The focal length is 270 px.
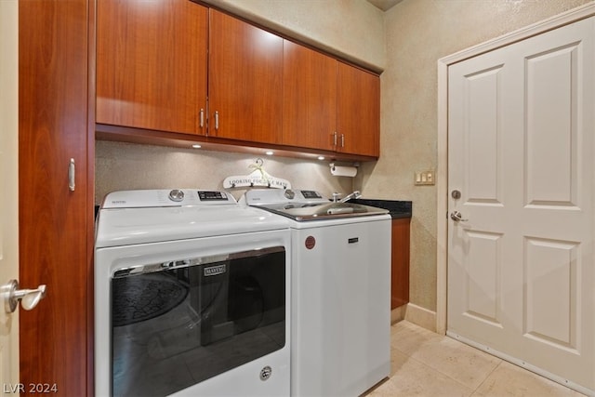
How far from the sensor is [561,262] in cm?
155

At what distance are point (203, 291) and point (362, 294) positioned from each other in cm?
83

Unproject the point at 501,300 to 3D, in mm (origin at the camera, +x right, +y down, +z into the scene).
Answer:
(1340, 672, 1785)

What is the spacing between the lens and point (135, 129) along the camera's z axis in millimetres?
1341

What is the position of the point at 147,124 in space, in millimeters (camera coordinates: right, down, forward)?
(-746, -370, 1352)

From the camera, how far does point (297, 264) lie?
1.23 m

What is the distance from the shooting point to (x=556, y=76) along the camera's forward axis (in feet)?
5.11

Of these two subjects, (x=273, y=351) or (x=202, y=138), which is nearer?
(x=273, y=351)

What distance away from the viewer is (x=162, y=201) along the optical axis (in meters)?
1.54

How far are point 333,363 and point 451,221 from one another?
53.4 inches

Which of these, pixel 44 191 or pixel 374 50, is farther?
pixel 374 50

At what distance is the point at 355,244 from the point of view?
1.41 metres

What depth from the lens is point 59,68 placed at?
0.75 m

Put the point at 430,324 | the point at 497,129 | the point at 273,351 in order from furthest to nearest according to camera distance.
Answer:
the point at 430,324
the point at 497,129
the point at 273,351

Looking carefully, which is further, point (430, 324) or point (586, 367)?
point (430, 324)

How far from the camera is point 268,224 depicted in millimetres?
1189

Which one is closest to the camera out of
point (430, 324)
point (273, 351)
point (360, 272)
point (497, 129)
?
point (273, 351)

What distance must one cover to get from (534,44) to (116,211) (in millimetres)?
2500

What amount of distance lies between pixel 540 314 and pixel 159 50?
2.60 meters

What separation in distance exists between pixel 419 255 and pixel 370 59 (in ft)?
5.49

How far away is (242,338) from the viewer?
1123 mm

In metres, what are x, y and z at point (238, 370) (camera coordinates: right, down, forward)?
(-0.24, 0.70, 1.11)

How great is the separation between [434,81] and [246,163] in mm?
1572
